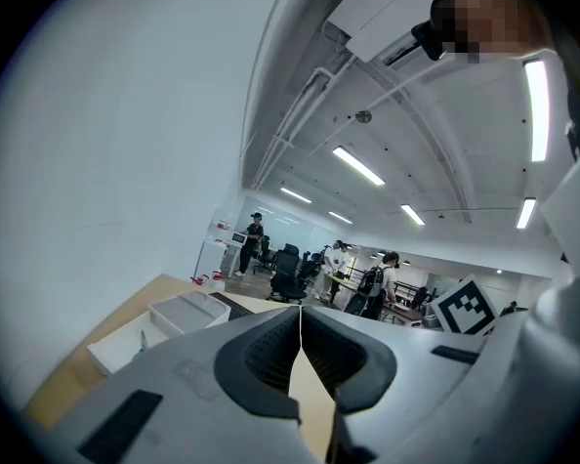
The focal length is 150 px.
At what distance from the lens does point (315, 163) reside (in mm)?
4087

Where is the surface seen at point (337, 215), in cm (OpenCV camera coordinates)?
(177.3, -63.0, 535.9)

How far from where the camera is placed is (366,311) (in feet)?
5.493

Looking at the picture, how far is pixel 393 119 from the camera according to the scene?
1.766 metres

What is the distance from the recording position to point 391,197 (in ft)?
13.349

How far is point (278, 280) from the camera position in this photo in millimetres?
2292

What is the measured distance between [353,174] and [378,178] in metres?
1.676

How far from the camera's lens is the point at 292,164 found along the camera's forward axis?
4.599 meters

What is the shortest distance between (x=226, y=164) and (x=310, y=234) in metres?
4.175

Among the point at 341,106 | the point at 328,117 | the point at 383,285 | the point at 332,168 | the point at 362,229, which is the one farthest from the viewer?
the point at 362,229

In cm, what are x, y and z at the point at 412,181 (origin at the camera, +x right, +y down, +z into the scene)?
(301.6, -128.8, 290.7)

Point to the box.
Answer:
(128,339)

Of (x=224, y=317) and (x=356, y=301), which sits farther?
(x=356, y=301)

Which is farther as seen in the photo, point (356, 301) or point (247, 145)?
point (247, 145)

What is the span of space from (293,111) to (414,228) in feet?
16.770

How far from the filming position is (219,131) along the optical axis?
0.812m

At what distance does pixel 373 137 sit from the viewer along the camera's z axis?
7.684ft

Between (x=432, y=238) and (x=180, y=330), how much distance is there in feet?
18.833
